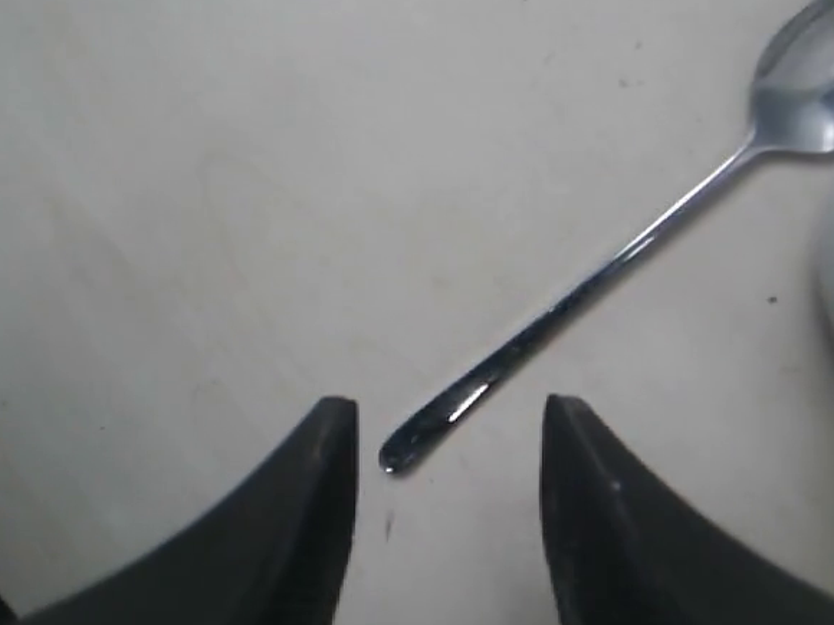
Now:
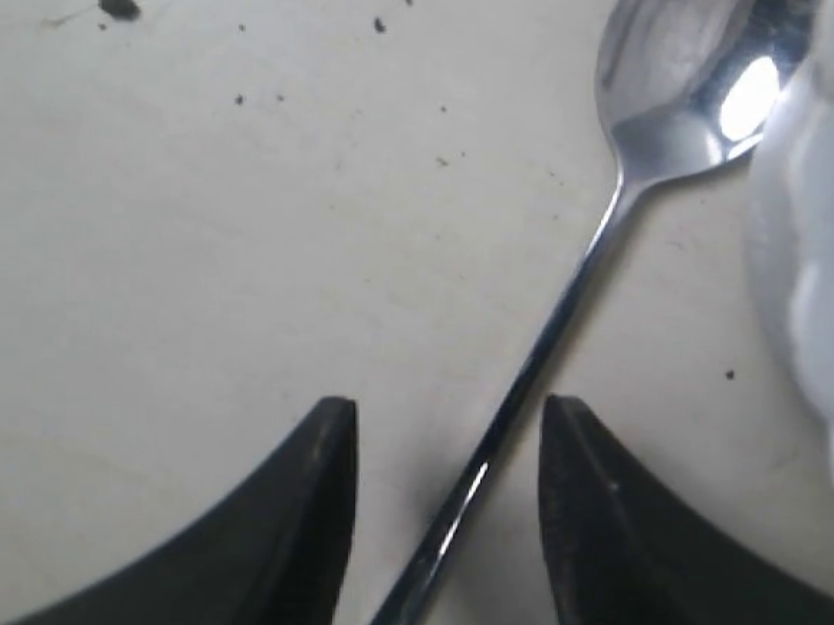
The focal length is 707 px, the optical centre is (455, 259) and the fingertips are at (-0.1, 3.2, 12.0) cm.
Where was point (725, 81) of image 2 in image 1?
out of view
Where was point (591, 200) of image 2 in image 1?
[720, 147]
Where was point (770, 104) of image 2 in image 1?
out of view
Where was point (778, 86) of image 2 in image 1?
out of view
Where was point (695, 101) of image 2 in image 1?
[826, 100]
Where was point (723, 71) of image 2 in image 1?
out of view
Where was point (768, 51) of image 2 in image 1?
out of view
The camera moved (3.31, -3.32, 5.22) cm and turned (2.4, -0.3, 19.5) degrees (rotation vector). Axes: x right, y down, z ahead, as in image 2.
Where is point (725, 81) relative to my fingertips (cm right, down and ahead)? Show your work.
Same point in image 1: out of view, so can't triangulate
Depth ≈ 13.2 cm
Right of the camera = (x − centre x) × depth / focal length = (725 − 455) × 13.2 / 707 = 5.0 cm
Down from the camera = (y − centre y) × depth / focal length = (81 − 259) × 13.2 / 707 = -3.3 cm
Offset = (right, down, depth) − fingertips = (5.0, -3.3, 13.2) − (-0.1, 3.2, 12.0) = (5.1, -6.5, 1.2) cm
Would closing now pinch that exact spot? no
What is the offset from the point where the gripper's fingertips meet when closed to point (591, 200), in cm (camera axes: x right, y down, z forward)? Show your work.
Same point in image 1: (720, 147)
Lens distortion: small
With the camera's turn undone = (720, 147) rotated by (-2.4, 0.3, -19.5) degrees = (675, 95)
Parallax in y = 95 − 200 = -105 px
Pixels from centre = 95 − 259 = -164 px
Depth = (focal length × move down − pixels from centre × move ahead) / parallax = (707 × (-3.32) − (-164) × 5.22) / (-105) = (-2347.24 − (-856.08)) / (-105) = -1491.16 / (-105) = 14.2 cm
Right of the camera = (x − centre x) × depth / focal length = (591 − 455) × 14.2 / 707 = 2.7 cm
Down from the camera = (y − centre y) × depth / focal length = (200 − 259) × 14.2 / 707 = -1.2 cm
Offset = (right, down, depth) − fingertips = (2.7, -1.2, 14.2) − (-0.1, 3.2, 12.0) = (2.8, -4.4, 2.2) cm
Would closing now pinch that exact spot? no
